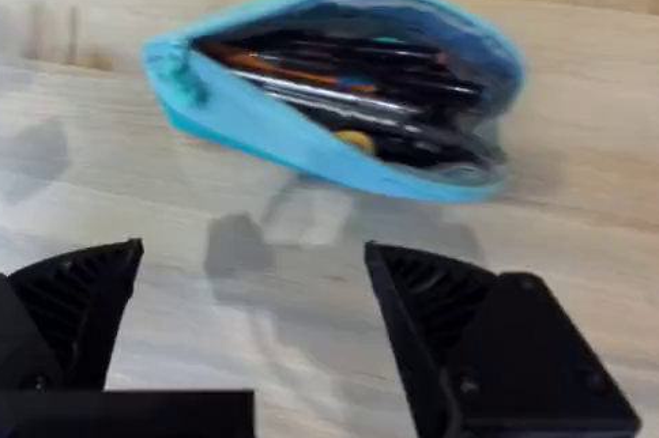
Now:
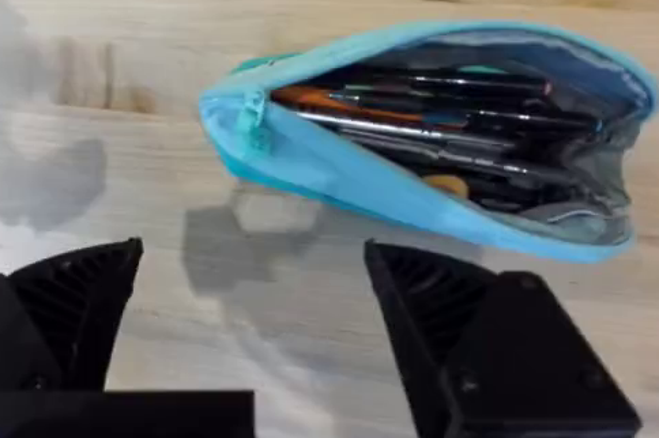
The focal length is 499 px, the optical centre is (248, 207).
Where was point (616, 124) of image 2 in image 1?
[495, 92]
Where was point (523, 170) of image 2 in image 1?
[422, 131]
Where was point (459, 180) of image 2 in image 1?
[365, 136]
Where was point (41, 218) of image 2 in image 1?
[6, 161]
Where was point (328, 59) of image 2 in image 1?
[239, 15]
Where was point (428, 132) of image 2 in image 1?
[341, 94]
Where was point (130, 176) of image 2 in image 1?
[86, 126]
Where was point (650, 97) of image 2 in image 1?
[516, 64]
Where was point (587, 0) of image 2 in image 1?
out of view
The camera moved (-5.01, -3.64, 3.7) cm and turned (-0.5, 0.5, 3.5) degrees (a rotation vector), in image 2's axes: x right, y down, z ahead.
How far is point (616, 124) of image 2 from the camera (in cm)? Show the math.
Match in image 1: (495, 92)
Lens distortion: small
With the camera's turn undone = (495, 92) rotated by (0.5, -0.5, -3.5) degrees = (483, 73)
Disparity in x = 483 - 616 = -133 px
Pixels from centre = 483 - 248 = 235 px
Depth = (focal length * move right - pixels from centre * move ahead) / disparity = (499 * (-5.01) - 235 * 3.7) / (-133) = (-2499.99 - 869.5) / (-133) = -3369.49 / (-133) = 25.3 cm
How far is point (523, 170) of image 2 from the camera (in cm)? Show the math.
Match in image 1: (422, 131)
Lens distortion: small
With the camera's turn undone = (422, 131) rotated by (0.5, -0.5, -3.5) degrees = (412, 116)
Disparity in x = 412 - 523 = -111 px
Pixels from centre = 412 - 248 = 164 px
Depth = (focal length * move right - pixels from centre * move ahead) / disparity = (499 * (-5.01) - 164 * 3.7) / (-111) = (-2499.99 - 606.8) / (-111) = -3106.79 / (-111) = 28.0 cm
